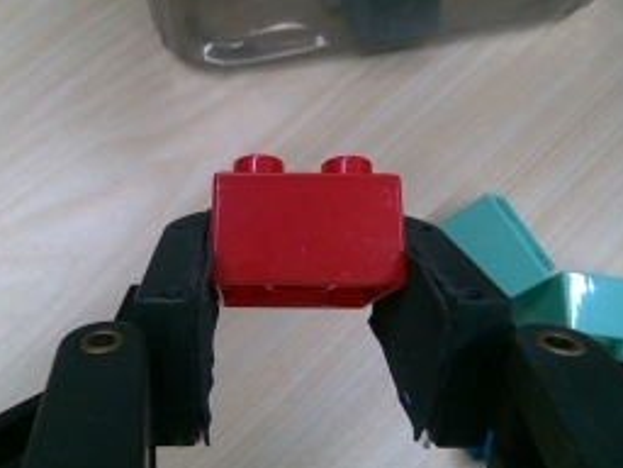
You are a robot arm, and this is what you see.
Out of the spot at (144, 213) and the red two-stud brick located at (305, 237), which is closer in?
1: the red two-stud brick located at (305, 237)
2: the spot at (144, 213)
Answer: 1: the red two-stud brick located at (305, 237)
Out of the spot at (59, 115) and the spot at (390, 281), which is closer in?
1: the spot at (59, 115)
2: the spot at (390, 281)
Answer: 2: the spot at (390, 281)
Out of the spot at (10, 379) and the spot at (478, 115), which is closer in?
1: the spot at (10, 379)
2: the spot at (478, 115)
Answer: 1: the spot at (10, 379)
